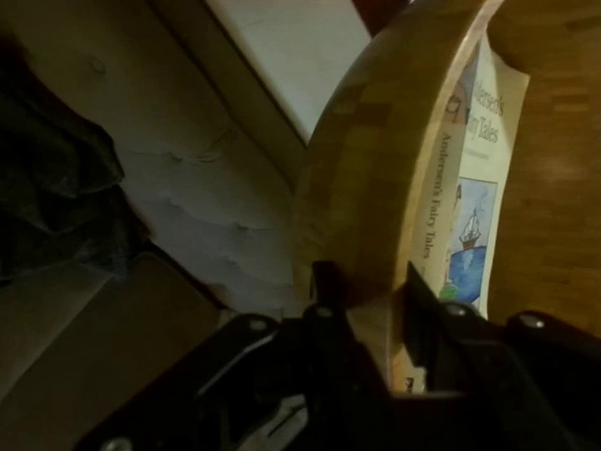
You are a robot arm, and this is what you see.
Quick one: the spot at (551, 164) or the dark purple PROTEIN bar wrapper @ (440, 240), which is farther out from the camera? Not in the image.
